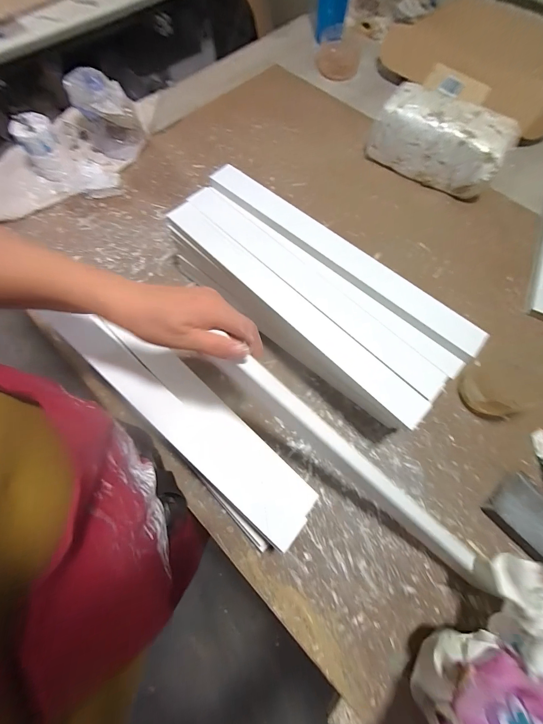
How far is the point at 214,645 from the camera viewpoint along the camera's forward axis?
3.296 feet

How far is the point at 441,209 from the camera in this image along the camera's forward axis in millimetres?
580

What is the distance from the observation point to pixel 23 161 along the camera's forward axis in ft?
2.078

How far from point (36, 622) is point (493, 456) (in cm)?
51.4

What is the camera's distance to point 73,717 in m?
0.131

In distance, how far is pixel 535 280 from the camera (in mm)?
510

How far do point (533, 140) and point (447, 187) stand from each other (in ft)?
0.850

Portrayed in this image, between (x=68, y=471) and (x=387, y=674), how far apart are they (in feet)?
1.341

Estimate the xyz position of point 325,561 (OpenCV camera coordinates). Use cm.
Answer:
(6.7, 25.1, 36.2)

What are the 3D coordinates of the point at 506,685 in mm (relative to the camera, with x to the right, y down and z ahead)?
(189, 260, 231)

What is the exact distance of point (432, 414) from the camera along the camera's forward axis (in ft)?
1.413

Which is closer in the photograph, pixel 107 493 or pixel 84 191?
pixel 107 493

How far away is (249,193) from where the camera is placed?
1.366 ft

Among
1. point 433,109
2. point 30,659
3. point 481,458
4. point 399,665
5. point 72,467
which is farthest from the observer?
point 433,109

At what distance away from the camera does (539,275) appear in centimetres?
51.2

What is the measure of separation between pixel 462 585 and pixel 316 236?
484 mm

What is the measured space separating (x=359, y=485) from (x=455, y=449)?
0.500ft

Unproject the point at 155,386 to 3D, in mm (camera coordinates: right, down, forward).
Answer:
(-146, 31, 361)

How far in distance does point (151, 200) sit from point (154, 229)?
83 millimetres

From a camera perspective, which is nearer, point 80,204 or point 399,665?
point 399,665

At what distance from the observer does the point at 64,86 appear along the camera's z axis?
55.6 cm

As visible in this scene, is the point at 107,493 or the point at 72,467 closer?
the point at 72,467

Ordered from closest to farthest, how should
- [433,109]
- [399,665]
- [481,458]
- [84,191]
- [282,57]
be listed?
1. [399,665]
2. [481,458]
3. [433,109]
4. [84,191]
5. [282,57]
